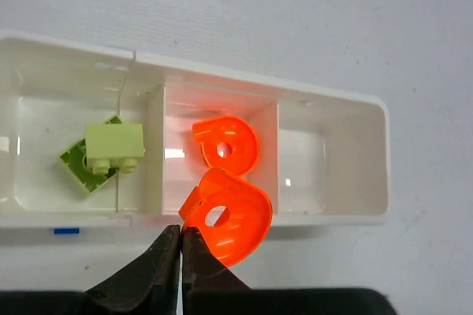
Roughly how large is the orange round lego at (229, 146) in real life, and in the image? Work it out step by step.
Physical size ≈ 4.7 cm
Endpoints: (216, 118), (242, 174)
Size in pixels = √((242 - 216)² + (174 - 118)²) = 62 px
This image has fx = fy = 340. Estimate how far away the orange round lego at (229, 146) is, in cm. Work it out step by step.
Distance = focal length × physical size / size in pixels = 340 × 4.7 / 62 = 25.8 cm
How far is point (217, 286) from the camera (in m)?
0.082
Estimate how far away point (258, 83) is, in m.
0.218
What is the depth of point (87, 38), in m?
0.239
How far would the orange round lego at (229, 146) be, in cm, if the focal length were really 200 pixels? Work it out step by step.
Distance = focal length × physical size / size in pixels = 200 × 4.7 / 62 = 15.2 cm
